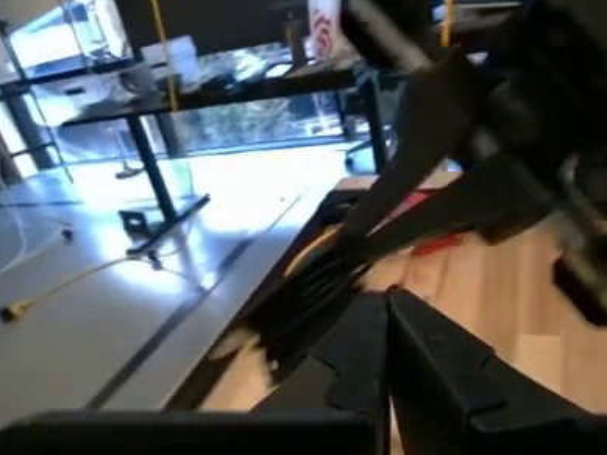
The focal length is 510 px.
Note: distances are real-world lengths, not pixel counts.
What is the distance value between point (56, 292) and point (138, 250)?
0.46 meters

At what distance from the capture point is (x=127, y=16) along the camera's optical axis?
3569 millimetres

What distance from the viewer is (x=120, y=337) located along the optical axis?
84.56 inches

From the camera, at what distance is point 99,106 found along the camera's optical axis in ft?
8.18

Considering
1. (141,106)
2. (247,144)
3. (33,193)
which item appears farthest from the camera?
(33,193)

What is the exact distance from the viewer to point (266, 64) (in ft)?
7.75

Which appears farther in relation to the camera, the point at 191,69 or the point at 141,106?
the point at 191,69

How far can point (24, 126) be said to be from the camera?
422.3 cm

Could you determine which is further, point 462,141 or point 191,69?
point 191,69

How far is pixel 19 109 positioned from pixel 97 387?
3150 mm

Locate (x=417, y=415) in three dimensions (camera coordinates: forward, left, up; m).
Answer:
(0.075, -0.017, -0.028)

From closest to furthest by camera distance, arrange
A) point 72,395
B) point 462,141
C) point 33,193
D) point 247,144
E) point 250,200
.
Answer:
point 462,141 < point 72,395 < point 250,200 < point 247,144 < point 33,193

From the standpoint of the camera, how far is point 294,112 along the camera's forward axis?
3669 millimetres

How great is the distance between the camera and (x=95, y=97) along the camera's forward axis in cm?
255.2

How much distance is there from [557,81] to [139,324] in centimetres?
222.6

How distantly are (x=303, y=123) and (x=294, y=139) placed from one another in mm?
139

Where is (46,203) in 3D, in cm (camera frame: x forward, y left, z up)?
(415.9, 207.1, 19.5)

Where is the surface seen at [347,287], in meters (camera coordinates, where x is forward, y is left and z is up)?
(0.183, -0.016, -0.022)

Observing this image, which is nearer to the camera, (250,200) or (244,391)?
(244,391)

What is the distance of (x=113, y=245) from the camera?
3056 millimetres

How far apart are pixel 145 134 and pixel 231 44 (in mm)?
893

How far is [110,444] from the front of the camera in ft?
0.12

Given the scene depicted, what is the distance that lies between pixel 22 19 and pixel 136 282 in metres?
2.57
